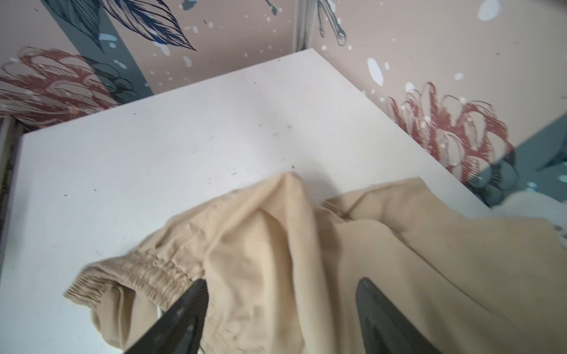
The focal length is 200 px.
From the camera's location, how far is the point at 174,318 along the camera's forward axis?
2.68 inches

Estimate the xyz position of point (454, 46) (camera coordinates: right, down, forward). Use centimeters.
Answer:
(27.9, -19.4, 32.4)

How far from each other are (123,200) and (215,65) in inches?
16.12

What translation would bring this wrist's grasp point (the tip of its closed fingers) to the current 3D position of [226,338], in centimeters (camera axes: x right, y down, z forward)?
(-6.2, 12.2, 12.8)

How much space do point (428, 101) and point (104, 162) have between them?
2.053 feet

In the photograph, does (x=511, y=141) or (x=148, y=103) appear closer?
(x=511, y=141)

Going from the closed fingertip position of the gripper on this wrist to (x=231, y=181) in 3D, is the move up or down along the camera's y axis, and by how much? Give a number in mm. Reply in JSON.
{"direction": "up", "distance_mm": 37}

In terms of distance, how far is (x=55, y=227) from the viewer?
308 mm

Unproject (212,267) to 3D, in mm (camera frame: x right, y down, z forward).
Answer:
(-79, 98, 223)

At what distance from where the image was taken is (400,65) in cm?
40.8

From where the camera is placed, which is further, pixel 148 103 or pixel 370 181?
pixel 148 103

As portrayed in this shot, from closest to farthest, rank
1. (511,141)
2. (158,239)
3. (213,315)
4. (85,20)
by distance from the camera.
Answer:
(213,315) → (158,239) → (511,141) → (85,20)

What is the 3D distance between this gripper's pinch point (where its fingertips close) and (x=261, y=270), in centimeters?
14.3

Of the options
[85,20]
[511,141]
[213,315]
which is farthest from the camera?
[85,20]

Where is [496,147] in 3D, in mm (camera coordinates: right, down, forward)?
(347, -40, 323)

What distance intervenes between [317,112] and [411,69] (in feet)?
0.65

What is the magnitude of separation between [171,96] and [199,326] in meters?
0.51

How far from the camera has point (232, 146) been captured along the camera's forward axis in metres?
0.40

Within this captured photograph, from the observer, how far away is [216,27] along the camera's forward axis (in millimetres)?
501

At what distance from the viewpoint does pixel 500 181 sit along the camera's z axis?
332mm

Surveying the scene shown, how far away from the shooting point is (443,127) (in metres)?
0.38

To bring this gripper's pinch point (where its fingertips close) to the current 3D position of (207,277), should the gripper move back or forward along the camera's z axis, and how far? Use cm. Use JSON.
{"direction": "forward", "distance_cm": 13.3}

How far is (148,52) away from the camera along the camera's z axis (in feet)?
1.54

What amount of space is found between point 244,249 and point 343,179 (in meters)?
0.22

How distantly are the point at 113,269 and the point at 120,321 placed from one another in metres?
0.06

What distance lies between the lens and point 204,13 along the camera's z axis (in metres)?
0.47

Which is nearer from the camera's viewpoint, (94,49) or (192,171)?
(192,171)
